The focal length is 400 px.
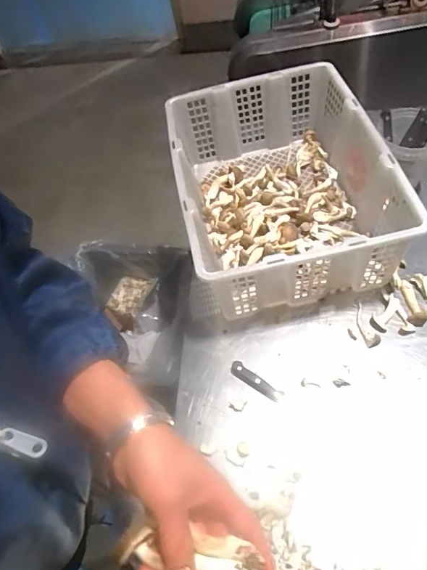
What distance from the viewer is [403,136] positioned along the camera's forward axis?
81.2cm

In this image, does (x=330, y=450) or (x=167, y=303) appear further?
(x=167, y=303)

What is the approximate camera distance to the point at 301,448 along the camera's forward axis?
1.913 ft

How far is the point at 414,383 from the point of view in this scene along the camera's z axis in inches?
24.29

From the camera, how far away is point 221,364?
2.246 feet

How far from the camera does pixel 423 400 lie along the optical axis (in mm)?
601

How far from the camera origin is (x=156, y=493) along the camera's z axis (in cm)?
28.6

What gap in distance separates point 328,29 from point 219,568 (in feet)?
4.96

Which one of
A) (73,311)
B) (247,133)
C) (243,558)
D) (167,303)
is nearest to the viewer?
(243,558)

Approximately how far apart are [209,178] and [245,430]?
1.961 feet

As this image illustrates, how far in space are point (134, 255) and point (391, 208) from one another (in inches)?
27.62

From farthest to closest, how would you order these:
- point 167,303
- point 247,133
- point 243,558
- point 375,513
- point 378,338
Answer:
point 167,303 > point 247,133 > point 378,338 > point 375,513 > point 243,558

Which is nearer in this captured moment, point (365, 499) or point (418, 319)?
point (365, 499)

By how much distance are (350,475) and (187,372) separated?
301 mm

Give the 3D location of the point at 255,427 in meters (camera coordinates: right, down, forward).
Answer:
(0.064, 0.215, 0.607)

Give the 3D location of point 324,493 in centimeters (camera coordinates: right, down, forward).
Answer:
(15.3, 28.6, 54.7)

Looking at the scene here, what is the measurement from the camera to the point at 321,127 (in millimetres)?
935

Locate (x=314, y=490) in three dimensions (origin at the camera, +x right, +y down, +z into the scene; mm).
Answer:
(140, 284, 550)

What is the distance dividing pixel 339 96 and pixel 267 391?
2.004 feet

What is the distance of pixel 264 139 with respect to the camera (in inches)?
38.43

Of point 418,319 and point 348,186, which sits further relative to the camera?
point 348,186

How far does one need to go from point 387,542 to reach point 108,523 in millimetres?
363

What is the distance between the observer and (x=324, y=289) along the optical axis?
0.71 metres
